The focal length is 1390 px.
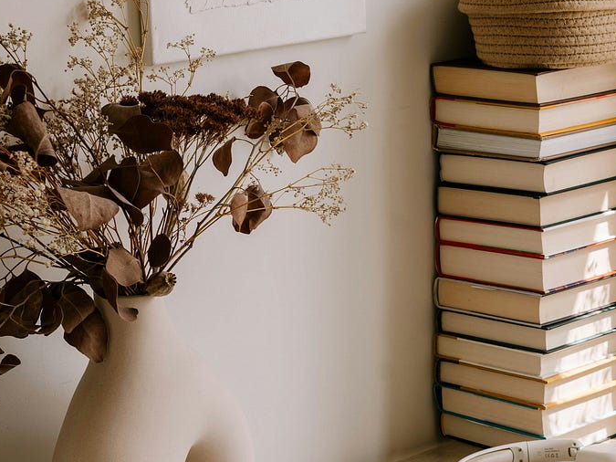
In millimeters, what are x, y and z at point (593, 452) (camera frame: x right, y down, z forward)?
(340, 263, 1631)

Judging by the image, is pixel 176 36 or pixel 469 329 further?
pixel 469 329

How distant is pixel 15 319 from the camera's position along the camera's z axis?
50.4 inches

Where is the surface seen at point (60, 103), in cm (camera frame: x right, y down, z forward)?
(-24, -12, 137)

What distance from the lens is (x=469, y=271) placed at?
1.80 meters

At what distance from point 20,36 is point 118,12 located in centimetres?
12

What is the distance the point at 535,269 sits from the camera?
5.61ft

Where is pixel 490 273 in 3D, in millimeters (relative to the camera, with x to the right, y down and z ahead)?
(234, 54, 1773)

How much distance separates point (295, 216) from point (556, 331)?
362 mm

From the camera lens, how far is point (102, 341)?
1323 millimetres

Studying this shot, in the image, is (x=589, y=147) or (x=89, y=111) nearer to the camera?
(x=89, y=111)

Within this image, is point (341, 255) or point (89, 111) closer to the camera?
point (89, 111)

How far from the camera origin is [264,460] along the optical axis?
1679mm

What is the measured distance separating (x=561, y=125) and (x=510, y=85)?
8 centimetres

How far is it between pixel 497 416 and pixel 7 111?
80 cm

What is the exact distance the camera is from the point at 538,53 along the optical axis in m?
1.66

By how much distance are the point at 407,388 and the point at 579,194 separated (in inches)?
13.6

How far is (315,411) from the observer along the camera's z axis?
1730 millimetres

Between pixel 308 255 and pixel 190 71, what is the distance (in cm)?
31

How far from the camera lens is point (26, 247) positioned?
1357mm

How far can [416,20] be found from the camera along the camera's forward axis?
69.5 inches
